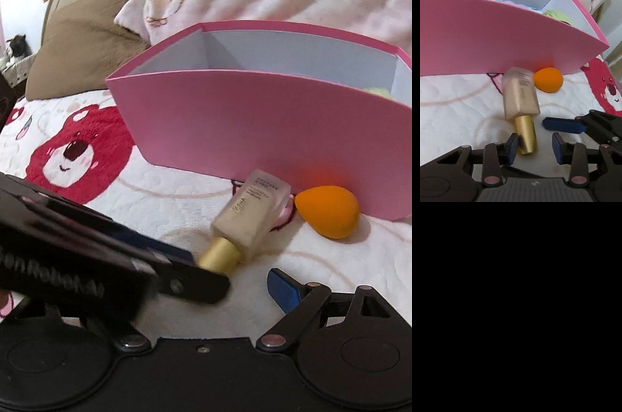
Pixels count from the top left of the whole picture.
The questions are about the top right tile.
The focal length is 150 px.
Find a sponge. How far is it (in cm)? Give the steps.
Position in the image: (549, 80)
Opposite edges: (548, 67), (548, 92)
Size in pixels = 92 − 67 = 25 px
True size ≈ 4.0 cm
Distance = focal length × true size ÷ size in pixels = 150 × 4.0 ÷ 25 = 24.0 cm
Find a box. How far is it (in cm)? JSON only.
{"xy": [485, 39], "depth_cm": 13.0}
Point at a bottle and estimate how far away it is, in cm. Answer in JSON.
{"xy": [520, 99], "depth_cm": 17.3}
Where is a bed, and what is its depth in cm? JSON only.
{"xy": [433, 114], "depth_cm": 13.2}
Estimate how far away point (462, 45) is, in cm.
12.5
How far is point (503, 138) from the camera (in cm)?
16.7
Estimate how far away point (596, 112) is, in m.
0.192
